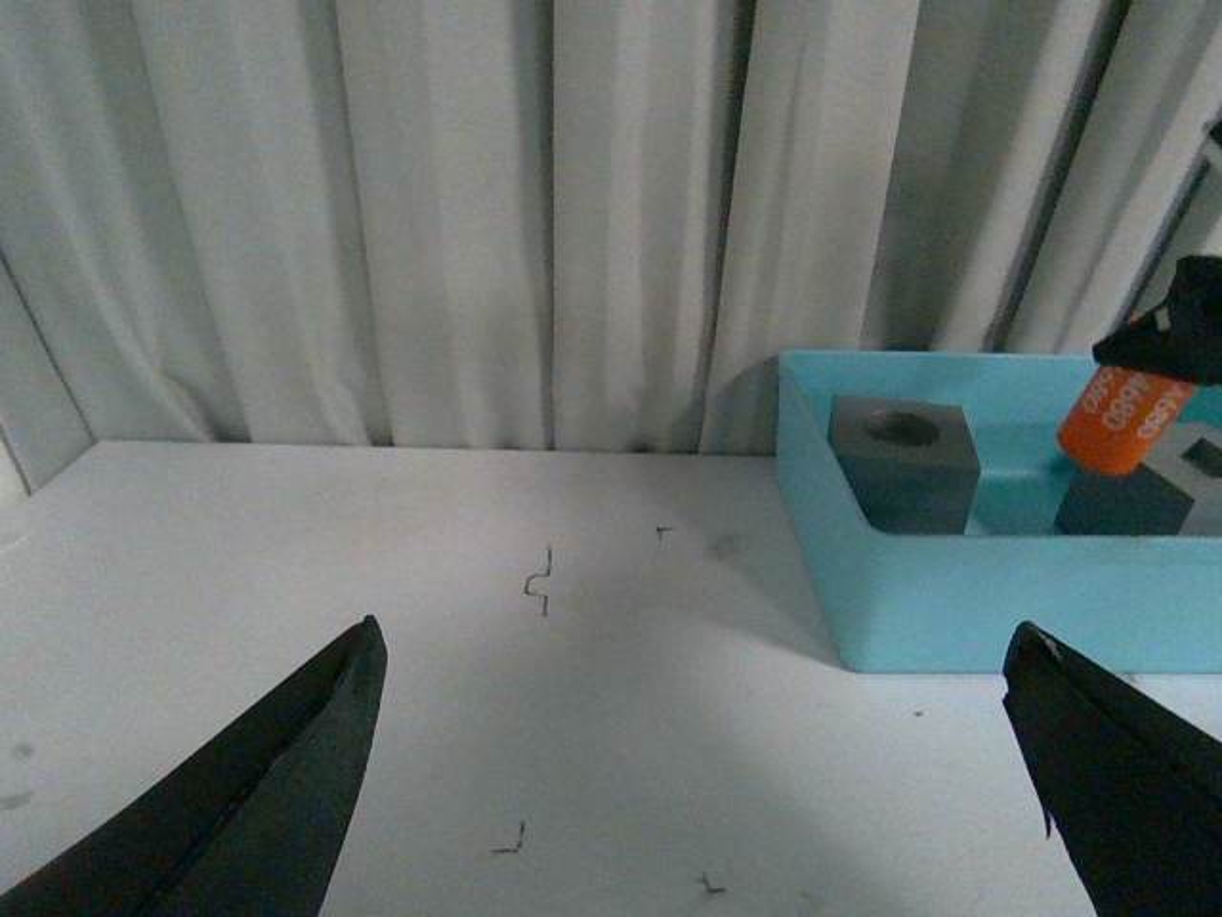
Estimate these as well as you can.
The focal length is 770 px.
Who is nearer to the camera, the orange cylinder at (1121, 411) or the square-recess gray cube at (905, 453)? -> The orange cylinder
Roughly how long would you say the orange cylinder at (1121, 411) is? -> 5.6 cm
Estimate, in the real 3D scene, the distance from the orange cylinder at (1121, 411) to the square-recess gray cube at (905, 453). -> 12.7 cm
